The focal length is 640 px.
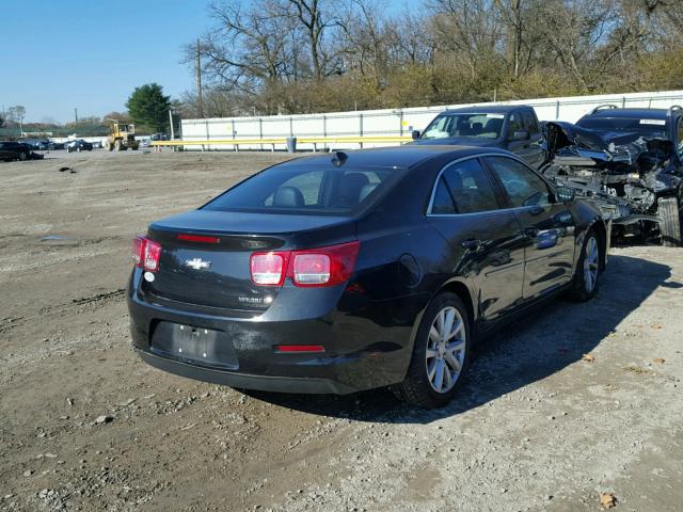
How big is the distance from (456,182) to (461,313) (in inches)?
37.4

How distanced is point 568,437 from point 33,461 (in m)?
3.01

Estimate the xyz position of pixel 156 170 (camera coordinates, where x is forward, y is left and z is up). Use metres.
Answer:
(28.39, 8.19, 3.80)

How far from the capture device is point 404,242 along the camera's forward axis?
3.85 m

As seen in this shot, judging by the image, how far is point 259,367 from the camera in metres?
3.54

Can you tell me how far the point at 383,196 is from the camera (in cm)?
402

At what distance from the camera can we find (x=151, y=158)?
40562mm

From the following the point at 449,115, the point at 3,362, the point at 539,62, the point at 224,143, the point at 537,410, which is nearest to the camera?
the point at 537,410

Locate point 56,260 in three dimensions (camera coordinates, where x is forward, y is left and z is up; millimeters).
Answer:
(8992, 4001, -67)

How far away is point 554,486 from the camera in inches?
127

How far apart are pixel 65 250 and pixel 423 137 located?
670 cm

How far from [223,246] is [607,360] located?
10.3 ft

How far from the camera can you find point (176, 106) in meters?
73.1

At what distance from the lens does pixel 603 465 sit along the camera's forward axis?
3414 mm

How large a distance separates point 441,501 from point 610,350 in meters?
2.67

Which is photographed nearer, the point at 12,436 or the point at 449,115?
the point at 12,436

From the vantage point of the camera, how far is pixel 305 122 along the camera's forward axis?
145 ft

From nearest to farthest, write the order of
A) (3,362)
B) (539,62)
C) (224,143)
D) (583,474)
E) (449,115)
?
(583,474)
(3,362)
(449,115)
(539,62)
(224,143)

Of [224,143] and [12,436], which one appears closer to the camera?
[12,436]

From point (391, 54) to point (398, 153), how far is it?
50046mm

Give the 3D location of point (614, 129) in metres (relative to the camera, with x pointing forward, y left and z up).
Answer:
(10.84, -4.60, 2.14)

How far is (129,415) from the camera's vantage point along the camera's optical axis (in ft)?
13.4

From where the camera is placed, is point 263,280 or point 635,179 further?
point 635,179
